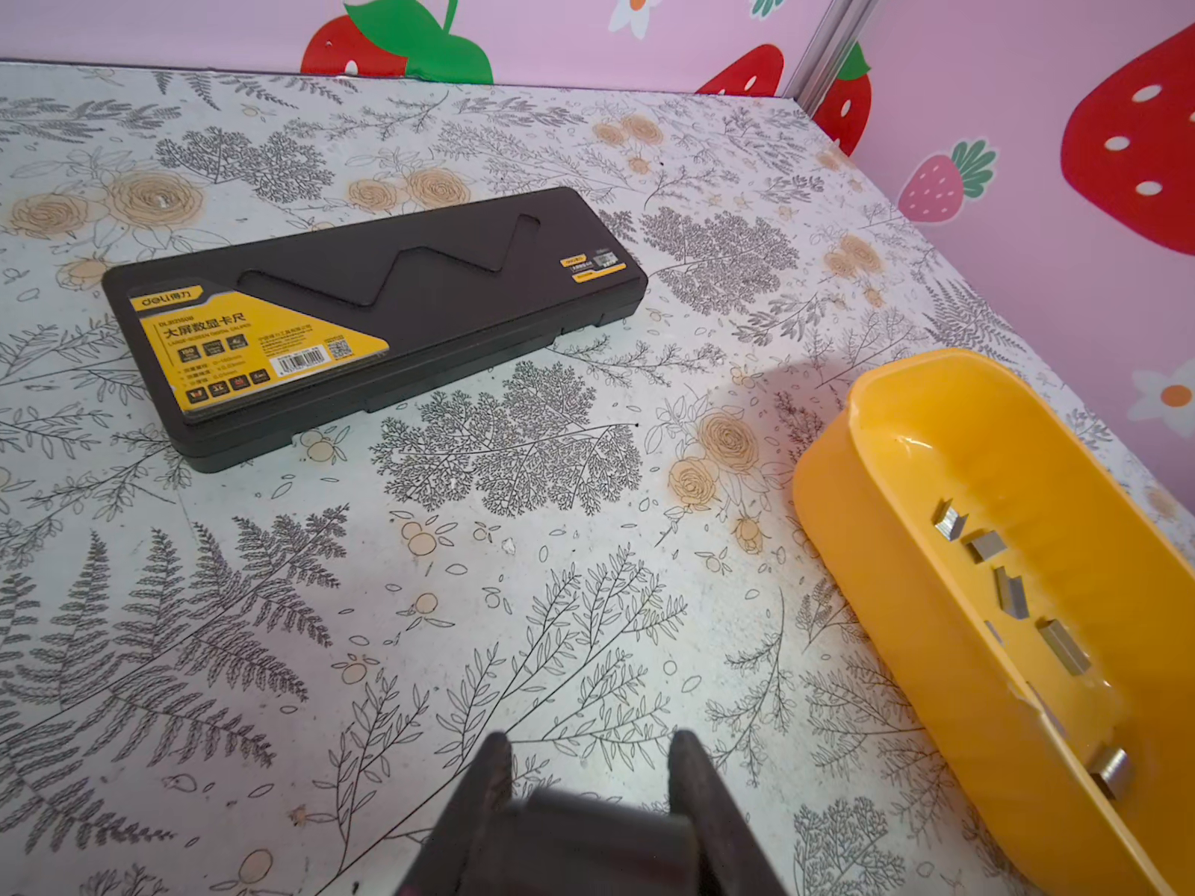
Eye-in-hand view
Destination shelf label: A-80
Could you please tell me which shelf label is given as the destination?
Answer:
Shelf A-80
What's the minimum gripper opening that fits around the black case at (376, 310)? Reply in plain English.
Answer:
91 millimeters
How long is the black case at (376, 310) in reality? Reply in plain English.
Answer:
Maybe 243 millimeters.
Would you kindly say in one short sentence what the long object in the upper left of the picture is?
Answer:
It is a black case for a digital caliper.
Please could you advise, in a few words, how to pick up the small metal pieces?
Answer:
Grip one piece gently by its sides.
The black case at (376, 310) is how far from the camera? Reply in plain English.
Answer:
I'd say 235 millimeters.
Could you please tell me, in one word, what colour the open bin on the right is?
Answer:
Yellow
